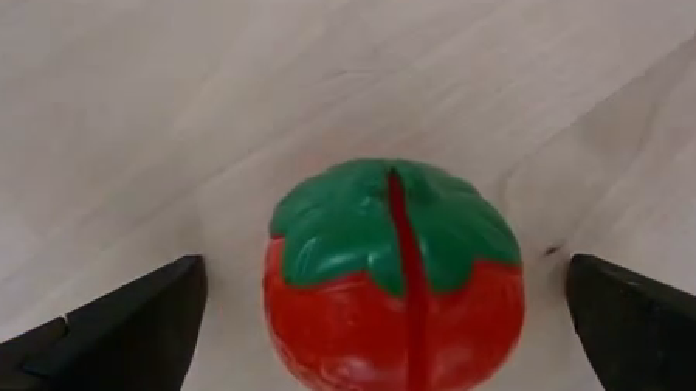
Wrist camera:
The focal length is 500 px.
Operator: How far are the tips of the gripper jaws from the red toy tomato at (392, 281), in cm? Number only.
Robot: 4.0
